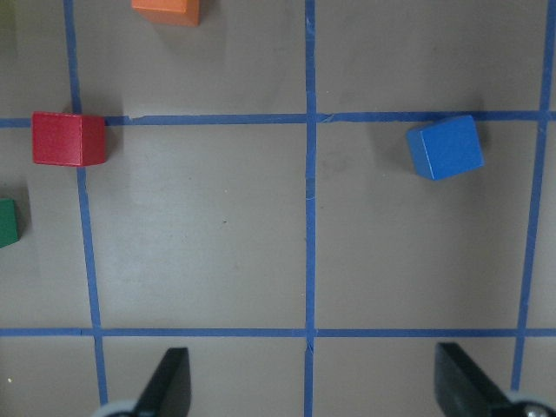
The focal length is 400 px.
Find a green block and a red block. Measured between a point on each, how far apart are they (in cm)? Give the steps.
Green block: at (9, 225), depth ≈ 43.0 cm
Red block: at (66, 139), depth ≈ 37.7 cm
Offset across the image ≈ 12.4 cm
Depth offset = 43.0 - 37.7 = 5.3 cm
Straight-line distance = √(offset across the image² + depth offset²) = √(12.4² + 5.3²) = 13.5 cm
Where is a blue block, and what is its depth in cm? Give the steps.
Location: (445, 147)
Opposite edges: (412, 157), (478, 139)
Span in pixels = √((478 - 412)² + (157 - 139)²) = 68 px
Physical span ≈ 6.3 cm
Distance from the camera = focal length × physical span / span in pixels = 400 × 6.3 / 68 = 37.1 cm
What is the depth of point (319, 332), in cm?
45.9
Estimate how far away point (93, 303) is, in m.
0.459
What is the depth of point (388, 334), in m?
0.457
